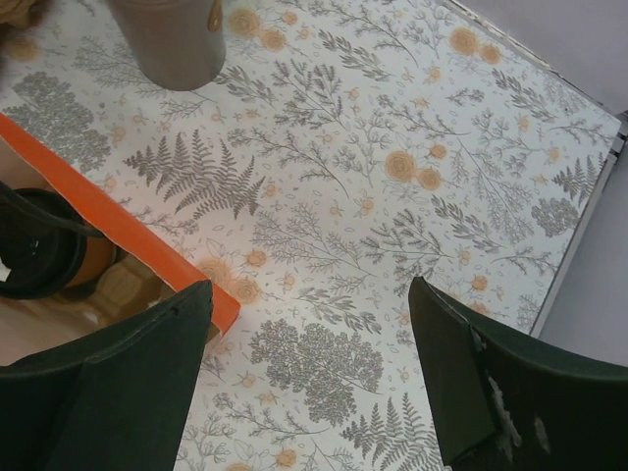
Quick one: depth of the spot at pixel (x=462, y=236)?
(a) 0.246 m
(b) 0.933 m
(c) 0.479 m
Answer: c
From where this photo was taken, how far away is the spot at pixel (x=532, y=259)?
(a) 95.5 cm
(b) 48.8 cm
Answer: b
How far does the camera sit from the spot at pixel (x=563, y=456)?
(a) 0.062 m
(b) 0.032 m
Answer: a
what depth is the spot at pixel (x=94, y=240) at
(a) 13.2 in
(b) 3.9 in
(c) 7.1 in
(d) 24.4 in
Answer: a
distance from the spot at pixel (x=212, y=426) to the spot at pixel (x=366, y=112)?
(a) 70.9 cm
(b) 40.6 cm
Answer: b
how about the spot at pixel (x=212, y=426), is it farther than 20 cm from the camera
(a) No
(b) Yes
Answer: b
